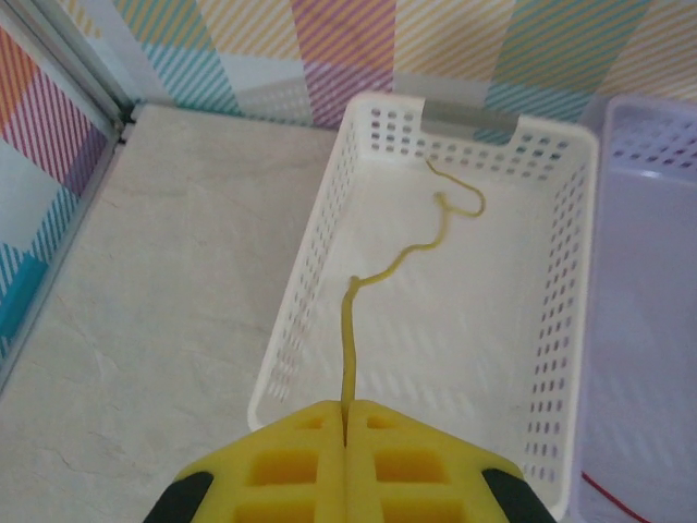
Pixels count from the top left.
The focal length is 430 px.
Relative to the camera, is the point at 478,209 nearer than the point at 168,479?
No
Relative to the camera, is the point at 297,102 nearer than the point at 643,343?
No
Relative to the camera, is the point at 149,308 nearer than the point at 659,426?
No
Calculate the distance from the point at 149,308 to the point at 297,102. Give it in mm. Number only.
262
